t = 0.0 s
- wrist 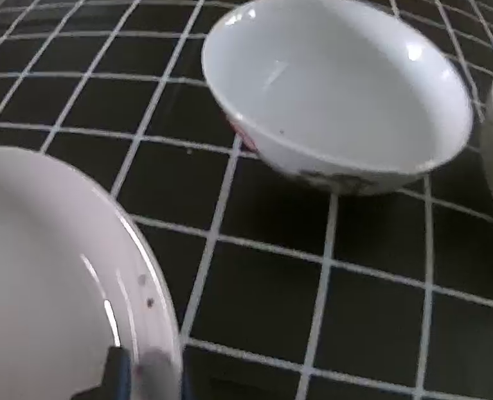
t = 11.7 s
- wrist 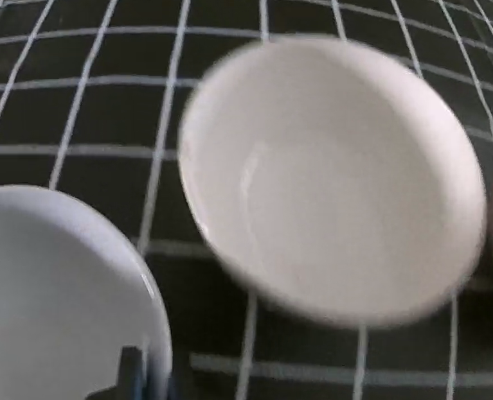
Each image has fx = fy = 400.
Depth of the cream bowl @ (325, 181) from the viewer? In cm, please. 16.6
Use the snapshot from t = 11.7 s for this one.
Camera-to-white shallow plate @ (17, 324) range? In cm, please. 13.6
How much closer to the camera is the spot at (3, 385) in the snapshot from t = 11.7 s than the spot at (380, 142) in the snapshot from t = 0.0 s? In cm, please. 5.7
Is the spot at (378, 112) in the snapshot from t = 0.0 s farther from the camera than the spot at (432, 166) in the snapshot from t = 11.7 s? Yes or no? yes
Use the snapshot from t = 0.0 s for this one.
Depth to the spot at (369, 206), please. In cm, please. 18.5
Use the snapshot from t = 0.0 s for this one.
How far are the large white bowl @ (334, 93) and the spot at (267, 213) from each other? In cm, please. 7.3
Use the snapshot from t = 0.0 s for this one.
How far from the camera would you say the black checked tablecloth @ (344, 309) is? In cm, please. 15.7
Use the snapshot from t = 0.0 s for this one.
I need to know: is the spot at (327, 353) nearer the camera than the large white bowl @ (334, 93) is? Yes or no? yes
